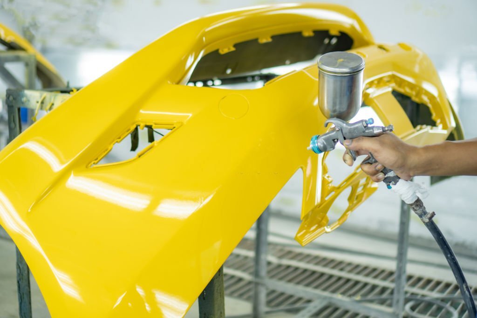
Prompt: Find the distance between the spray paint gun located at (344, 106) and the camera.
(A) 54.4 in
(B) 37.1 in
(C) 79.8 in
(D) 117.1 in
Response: A

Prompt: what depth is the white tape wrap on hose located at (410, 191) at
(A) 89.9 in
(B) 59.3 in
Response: B

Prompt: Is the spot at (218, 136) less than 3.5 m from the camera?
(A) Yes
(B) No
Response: A

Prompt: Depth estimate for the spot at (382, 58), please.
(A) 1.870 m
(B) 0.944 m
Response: A

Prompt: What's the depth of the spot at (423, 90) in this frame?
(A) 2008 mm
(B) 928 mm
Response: A

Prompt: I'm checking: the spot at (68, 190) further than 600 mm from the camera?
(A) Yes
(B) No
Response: A

